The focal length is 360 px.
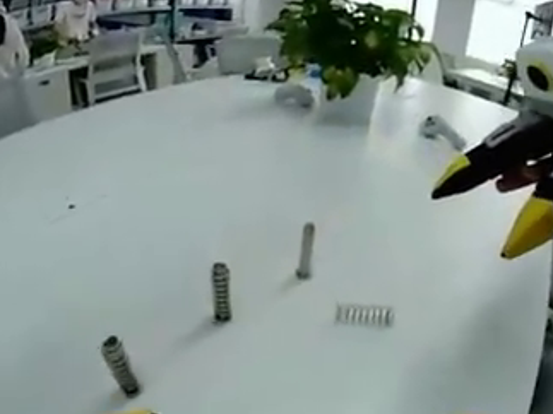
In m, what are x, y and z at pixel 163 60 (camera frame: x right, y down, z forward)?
(-1.017, -1.323, 2.947)

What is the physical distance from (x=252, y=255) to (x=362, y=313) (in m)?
0.135

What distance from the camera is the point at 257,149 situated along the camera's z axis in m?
0.669

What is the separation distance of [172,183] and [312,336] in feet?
1.111

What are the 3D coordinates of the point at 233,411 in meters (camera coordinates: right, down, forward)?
(-0.033, 0.144, 0.227)

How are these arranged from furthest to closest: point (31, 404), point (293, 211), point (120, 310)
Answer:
point (293, 211)
point (120, 310)
point (31, 404)

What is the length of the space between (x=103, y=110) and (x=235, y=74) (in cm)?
64.7

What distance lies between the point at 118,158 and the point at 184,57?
2868 millimetres

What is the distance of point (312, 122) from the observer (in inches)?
33.36

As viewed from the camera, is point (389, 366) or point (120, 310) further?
point (120, 310)

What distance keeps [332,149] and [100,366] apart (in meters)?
0.559

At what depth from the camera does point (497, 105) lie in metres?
1.575

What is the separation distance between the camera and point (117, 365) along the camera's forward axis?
0.690 ft

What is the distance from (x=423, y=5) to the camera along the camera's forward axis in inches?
182.85

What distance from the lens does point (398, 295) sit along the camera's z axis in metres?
0.340

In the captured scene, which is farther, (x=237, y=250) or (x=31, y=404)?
(x=237, y=250)

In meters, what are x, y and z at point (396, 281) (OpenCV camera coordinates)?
(0.125, 0.077, 0.358)

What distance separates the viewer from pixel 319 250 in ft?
1.312

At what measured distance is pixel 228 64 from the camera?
1.438m

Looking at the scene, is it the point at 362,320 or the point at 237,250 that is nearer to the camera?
the point at 362,320

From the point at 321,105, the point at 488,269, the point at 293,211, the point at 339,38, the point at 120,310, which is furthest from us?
the point at 321,105

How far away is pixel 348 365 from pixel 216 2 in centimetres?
653.4

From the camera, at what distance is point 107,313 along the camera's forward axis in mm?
301
